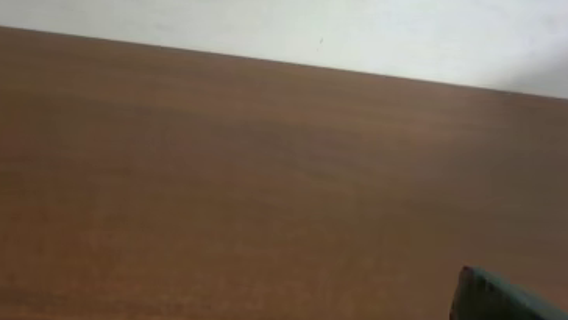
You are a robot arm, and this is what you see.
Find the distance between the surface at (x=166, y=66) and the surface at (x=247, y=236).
27.4cm
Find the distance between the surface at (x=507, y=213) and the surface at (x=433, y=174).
6.7cm
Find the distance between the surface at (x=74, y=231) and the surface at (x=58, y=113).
15.7cm
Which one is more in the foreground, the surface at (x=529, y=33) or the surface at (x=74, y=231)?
the surface at (x=74, y=231)
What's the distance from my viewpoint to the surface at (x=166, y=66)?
55.8cm
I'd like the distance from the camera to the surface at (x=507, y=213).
46.1cm
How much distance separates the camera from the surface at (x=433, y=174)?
48.8cm
